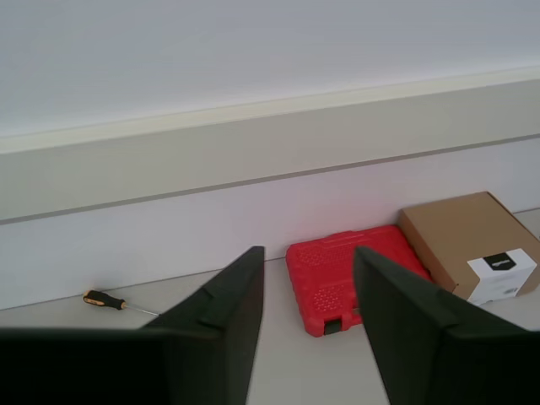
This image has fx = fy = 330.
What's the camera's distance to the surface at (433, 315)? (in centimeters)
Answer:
6.2 cm
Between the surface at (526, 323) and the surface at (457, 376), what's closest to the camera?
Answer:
the surface at (457, 376)
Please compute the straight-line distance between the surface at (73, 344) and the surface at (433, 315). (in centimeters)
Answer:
5.8 cm
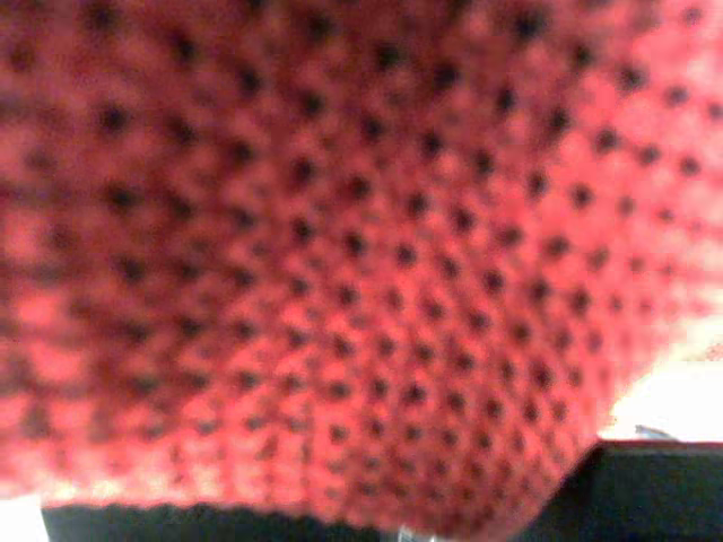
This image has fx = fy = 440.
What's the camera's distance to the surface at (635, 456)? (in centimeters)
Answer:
3.4 cm
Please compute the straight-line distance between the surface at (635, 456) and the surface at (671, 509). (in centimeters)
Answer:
0.6 cm
